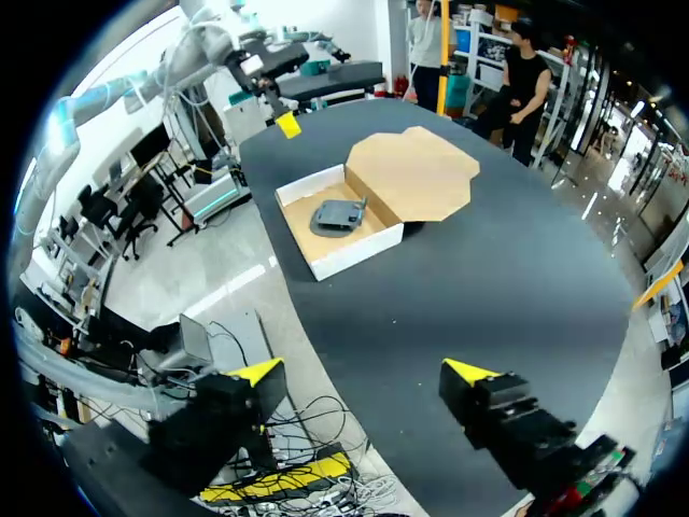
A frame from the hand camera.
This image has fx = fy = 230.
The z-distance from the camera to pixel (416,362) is 25.6 centimetres.
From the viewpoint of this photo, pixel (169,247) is 151.5 centimetres away.
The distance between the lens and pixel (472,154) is 49.4 centimetres.
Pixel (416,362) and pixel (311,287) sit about 17.6 centimetres from each other.
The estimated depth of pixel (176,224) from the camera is 143.3 centimetres.
